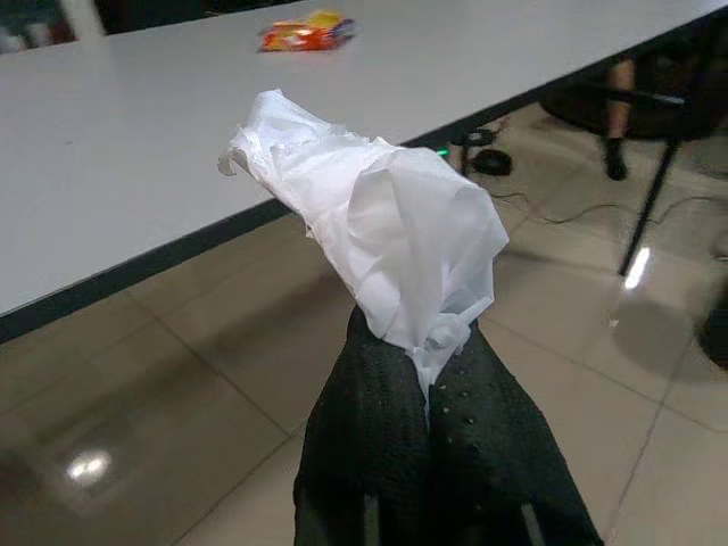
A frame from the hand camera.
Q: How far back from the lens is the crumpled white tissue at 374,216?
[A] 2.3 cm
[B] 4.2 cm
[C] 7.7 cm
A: C
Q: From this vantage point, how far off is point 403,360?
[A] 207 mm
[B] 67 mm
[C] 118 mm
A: B
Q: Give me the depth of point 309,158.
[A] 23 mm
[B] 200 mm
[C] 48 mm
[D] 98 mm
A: D
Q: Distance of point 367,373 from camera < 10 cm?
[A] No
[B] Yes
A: B
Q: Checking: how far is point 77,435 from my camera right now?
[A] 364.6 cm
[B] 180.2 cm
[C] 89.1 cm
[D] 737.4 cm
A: C
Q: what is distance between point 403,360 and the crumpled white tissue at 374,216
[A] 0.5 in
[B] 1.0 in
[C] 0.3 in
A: B
